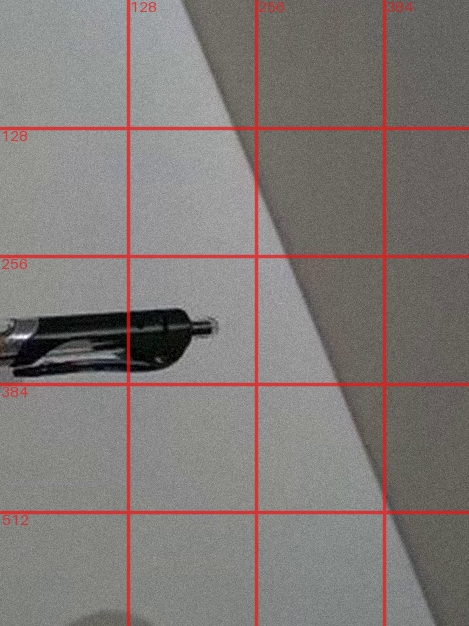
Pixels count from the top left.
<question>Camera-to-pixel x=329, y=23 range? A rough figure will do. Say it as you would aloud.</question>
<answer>Forty centimetres.</answer>
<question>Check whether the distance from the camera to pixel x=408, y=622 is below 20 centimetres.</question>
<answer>No.</answer>
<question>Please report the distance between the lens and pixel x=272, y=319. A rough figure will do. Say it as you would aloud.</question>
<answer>Forty centimetres.</answer>
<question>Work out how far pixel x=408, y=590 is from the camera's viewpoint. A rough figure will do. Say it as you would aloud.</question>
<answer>Forty-four centimetres.</answer>
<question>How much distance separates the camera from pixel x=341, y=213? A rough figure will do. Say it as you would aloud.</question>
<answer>Forty-three centimetres.</answer>
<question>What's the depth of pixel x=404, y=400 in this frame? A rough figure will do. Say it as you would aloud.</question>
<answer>Forty-five centimetres.</answer>
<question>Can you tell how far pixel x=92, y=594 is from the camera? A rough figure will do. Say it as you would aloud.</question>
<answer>Twenty-nine centimetres.</answer>
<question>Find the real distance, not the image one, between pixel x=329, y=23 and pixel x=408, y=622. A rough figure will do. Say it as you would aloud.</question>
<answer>Thirty-one centimetres.</answer>
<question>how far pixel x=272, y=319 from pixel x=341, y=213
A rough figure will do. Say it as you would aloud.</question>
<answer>Eight centimetres.</answer>
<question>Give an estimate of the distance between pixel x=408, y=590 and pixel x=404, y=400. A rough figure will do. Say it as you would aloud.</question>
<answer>Ten centimetres.</answer>
